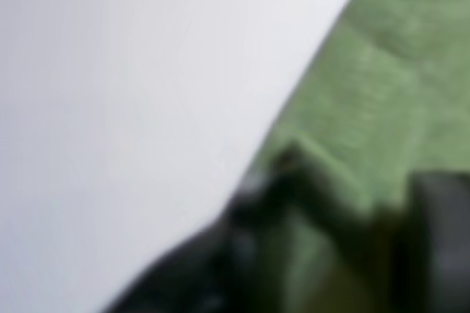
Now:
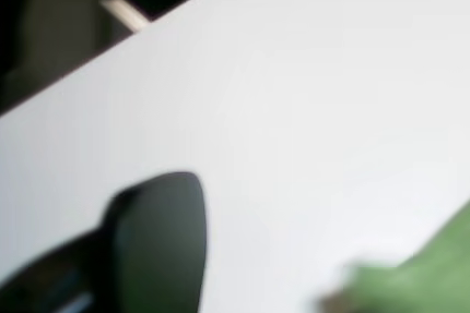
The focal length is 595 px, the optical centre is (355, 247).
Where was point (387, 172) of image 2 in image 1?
out of view
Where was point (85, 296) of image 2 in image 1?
on the gripper
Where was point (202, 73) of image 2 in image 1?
out of view
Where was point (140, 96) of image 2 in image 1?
out of view
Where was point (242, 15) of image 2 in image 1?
out of view
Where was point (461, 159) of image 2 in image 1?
out of view
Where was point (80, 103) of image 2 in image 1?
out of view
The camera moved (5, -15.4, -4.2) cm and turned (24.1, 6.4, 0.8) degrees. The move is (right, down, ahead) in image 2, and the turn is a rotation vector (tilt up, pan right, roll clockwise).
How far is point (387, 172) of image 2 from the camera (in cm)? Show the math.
In image 1: out of view, so can't triangulate
Depth ≈ 28.5 cm
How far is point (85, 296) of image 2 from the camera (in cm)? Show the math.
In image 1: it moves with the camera, so can't triangulate
Depth ≈ 7.7 cm
